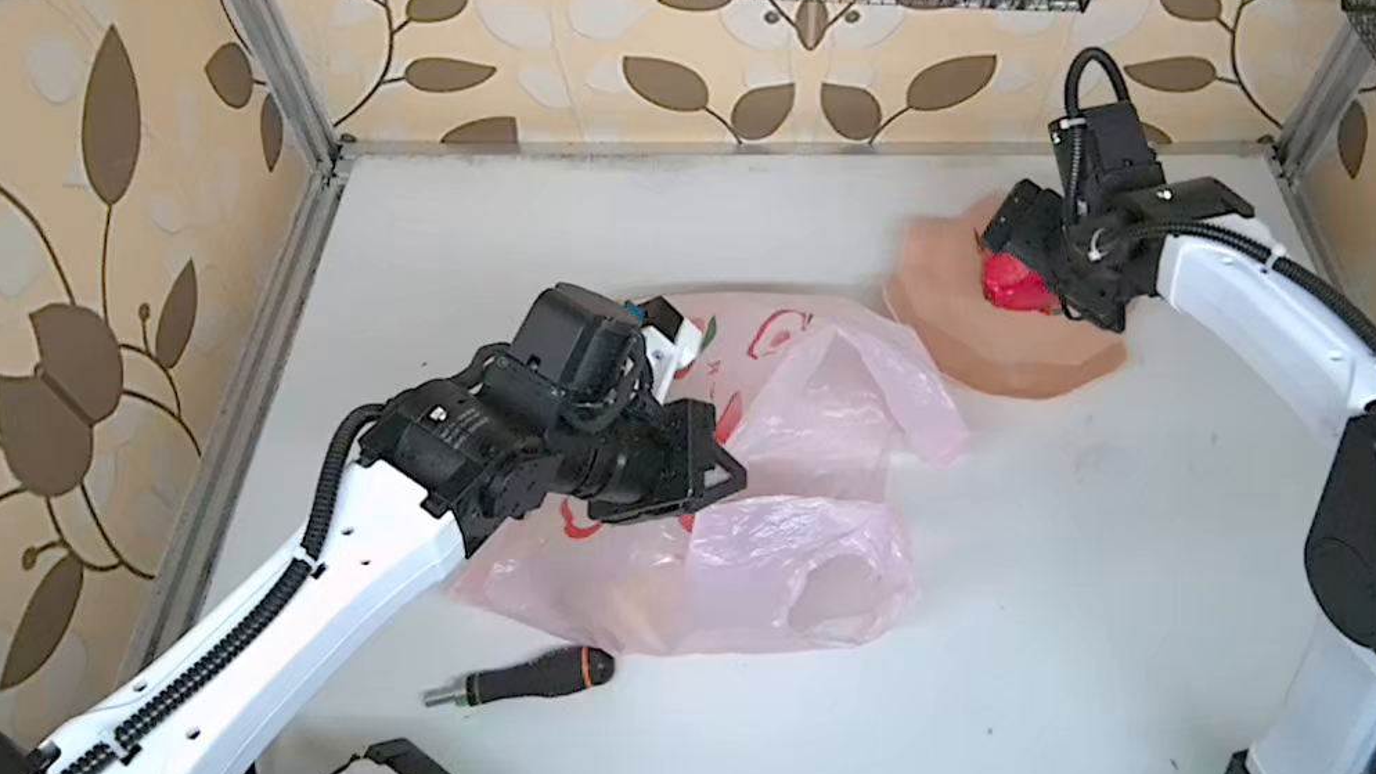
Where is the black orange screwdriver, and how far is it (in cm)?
(558, 672), 82.0 cm
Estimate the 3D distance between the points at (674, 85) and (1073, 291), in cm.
55.6
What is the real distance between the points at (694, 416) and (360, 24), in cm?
72.1
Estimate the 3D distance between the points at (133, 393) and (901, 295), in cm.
72.3
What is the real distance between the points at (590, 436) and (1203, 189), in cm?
43.1
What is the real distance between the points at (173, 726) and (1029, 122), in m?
1.057
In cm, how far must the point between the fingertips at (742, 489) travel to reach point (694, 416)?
11.0
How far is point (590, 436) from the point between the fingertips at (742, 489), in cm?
16.2
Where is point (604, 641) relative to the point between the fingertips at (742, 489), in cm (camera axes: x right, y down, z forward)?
-11.0, 13.9, 7.7
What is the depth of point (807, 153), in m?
1.259
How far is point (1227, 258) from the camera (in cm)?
61.6
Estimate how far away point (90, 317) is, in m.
0.858
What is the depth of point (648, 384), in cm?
64.4
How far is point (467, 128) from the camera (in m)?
1.250
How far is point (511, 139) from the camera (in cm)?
125.9
